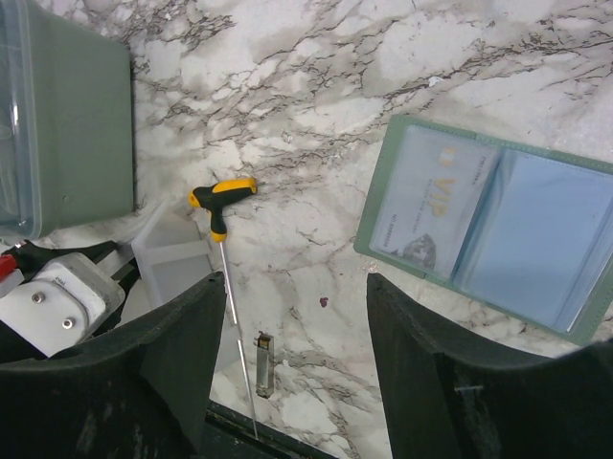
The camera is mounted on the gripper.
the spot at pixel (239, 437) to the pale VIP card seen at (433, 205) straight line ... 0.314 m.
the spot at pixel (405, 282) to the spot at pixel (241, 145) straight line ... 0.189 m.
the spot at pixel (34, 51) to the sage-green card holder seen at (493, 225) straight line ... 0.389 m.
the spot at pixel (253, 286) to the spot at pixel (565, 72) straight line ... 0.285 m.
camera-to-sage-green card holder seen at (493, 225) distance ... 0.242 m.
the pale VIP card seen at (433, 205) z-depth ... 0.253 m.
